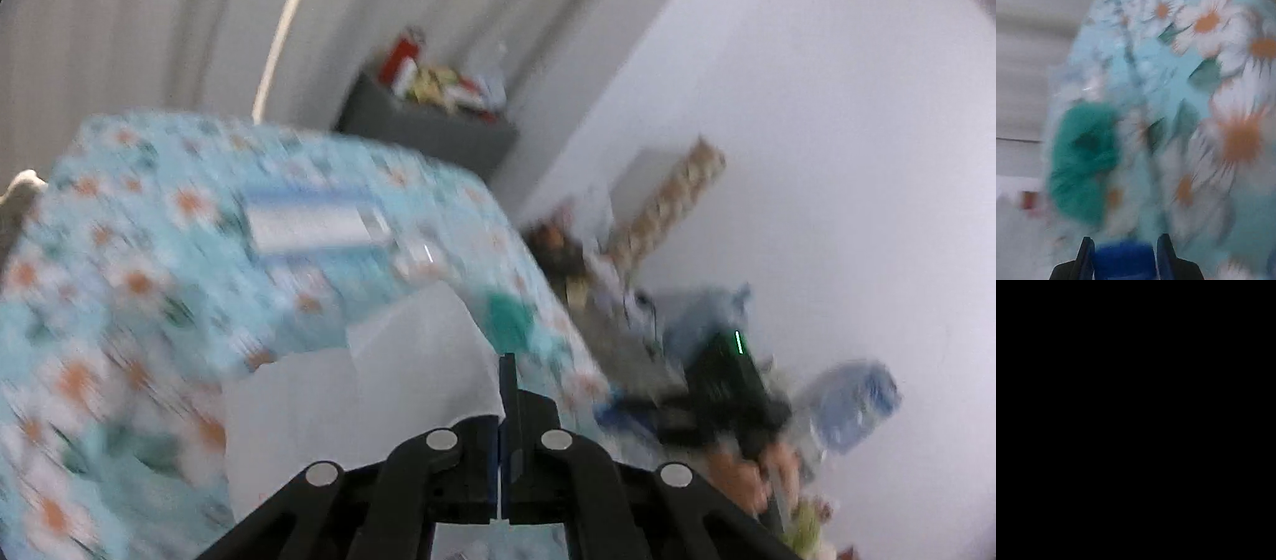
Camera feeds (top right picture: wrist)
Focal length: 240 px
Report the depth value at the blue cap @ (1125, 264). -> The blue cap @ (1125, 264) sits about 0.096 m away.
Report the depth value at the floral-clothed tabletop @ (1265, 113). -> The floral-clothed tabletop @ (1265, 113) sits about 0.109 m away.
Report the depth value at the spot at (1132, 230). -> The spot at (1132, 230) sits about 0.179 m away.
